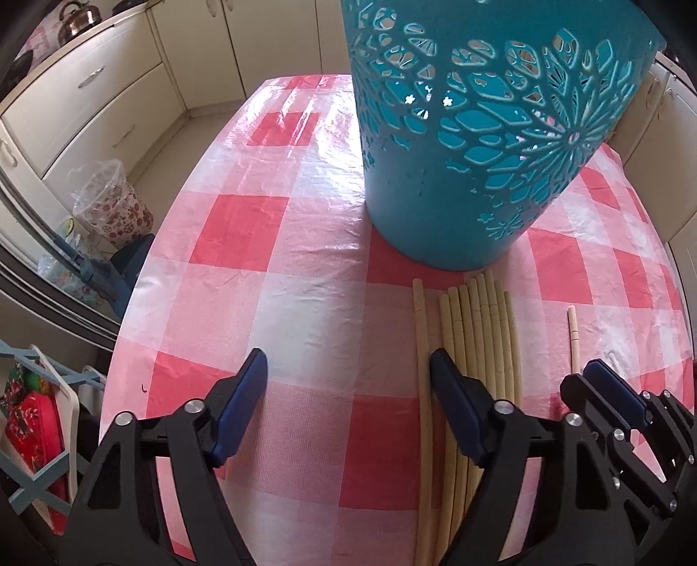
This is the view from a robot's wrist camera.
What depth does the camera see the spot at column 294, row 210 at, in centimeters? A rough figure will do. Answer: 16 centimeters
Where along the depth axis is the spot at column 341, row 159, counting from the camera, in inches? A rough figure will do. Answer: 7 inches
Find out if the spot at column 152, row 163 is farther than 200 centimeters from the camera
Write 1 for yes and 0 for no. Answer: 0
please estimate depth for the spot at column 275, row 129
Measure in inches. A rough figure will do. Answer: 8 inches
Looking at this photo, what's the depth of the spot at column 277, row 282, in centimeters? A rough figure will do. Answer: 14 centimeters
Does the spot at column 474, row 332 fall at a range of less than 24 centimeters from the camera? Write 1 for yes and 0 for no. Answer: 1
